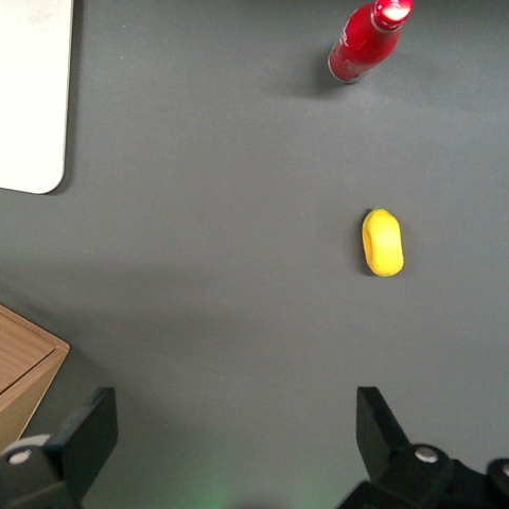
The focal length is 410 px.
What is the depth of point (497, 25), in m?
0.474
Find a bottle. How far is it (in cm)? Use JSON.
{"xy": [369, 39], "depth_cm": 35.8}
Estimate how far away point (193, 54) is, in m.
0.487
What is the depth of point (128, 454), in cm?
62.0
